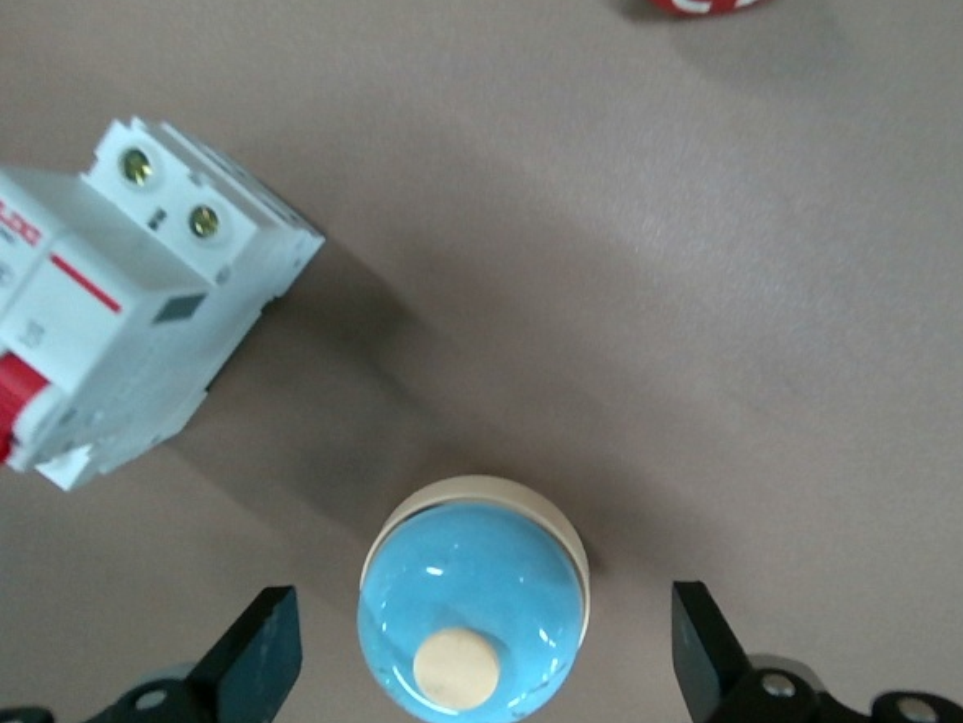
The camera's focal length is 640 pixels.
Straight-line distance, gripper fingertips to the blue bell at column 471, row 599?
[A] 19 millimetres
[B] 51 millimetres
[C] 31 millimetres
A
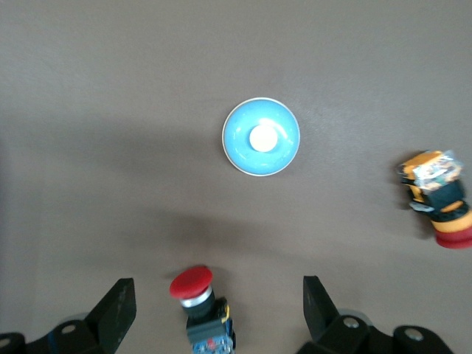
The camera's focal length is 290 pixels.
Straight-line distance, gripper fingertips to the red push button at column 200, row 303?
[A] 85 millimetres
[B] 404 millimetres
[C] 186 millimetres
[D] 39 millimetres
A
